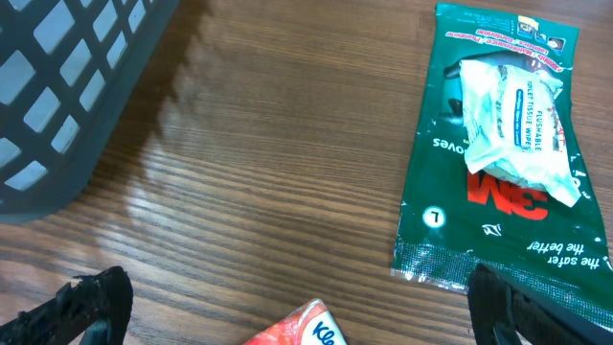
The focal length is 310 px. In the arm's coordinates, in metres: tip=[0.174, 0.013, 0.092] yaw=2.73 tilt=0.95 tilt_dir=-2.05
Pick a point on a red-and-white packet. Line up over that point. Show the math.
Red-and-white packet: pixel (307, 329)
Where the gripper would land: (289, 310)
Gap right in the picture ~ 0.009 m
Gap up in the picture ~ -0.010 m
Picture right, in the arm's axes = (cos(yaw), sin(yaw)) = (cos(2.73), sin(2.73)) = (-0.916, 0.400)
Picture up, in the arm's axes = (-sin(yaw), cos(yaw)) = (-0.400, -0.916)
Move = gap right * picture right + gap up * picture up = 0.009 * (-0.916, 0.400) + (-0.010) * (-0.400, -0.916) = (-0.004, 0.013) m
Target = tip + move = (0.174, 0.013) + (-0.004, 0.013) = (0.170, 0.026) m
Length of the move = sqrt((-0.004)**2 + 0.013**2) = 0.014 m
Lined up before the move (within 0.02 m)? 0.014 < 0.02, so yes
